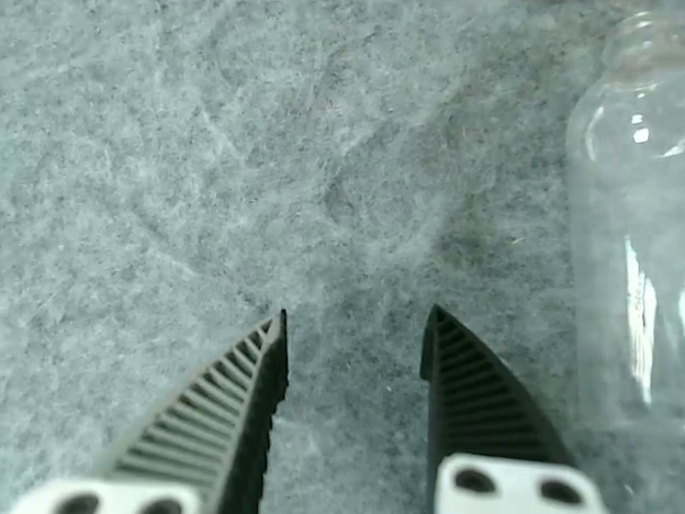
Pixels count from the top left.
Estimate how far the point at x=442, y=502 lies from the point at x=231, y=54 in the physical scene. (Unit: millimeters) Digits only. 155
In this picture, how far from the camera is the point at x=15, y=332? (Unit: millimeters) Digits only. 164
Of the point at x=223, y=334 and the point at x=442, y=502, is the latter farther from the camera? No
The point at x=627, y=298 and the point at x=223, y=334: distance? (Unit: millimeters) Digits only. 114
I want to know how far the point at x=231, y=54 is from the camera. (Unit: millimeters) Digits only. 172
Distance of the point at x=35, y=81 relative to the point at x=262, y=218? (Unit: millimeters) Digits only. 107
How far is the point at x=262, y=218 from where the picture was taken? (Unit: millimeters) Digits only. 157
